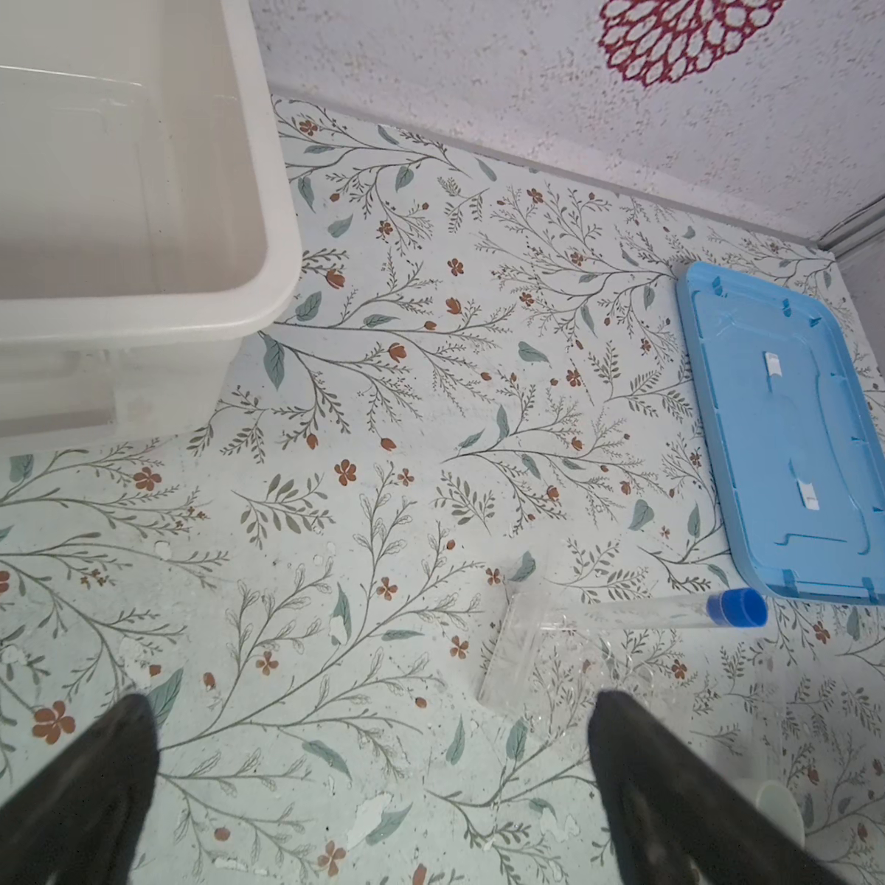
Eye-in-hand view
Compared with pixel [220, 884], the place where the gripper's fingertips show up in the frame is higher.
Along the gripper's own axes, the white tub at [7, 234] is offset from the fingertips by 24.1 cm left, 5.3 cm up and 28.9 cm forward.
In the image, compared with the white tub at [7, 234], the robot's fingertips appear lower.
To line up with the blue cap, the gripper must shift right.
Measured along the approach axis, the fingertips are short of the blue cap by 9.9 cm.
